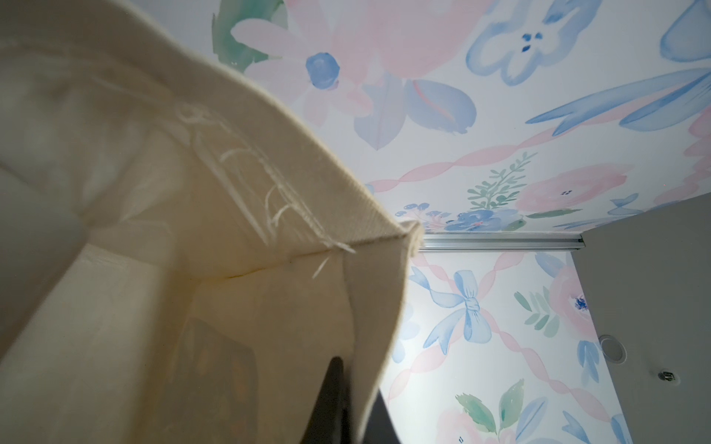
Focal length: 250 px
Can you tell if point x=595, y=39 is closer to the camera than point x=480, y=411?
yes

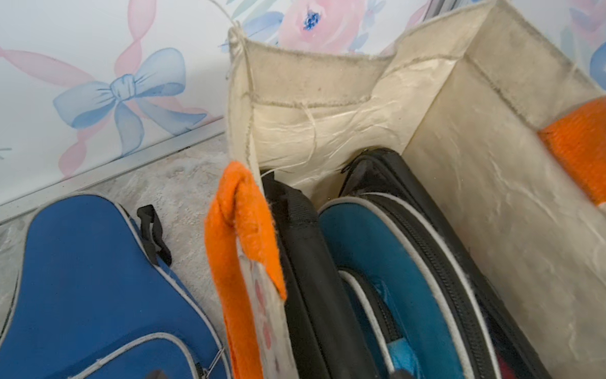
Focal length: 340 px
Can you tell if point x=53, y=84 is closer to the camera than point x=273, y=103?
no

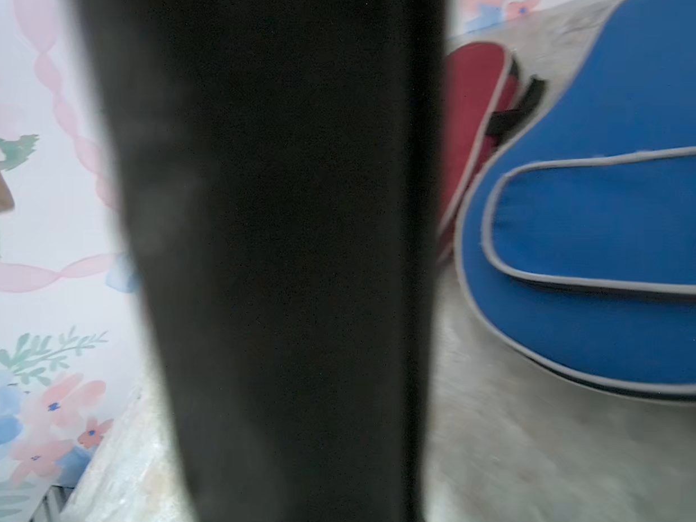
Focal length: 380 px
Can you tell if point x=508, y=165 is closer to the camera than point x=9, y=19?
yes

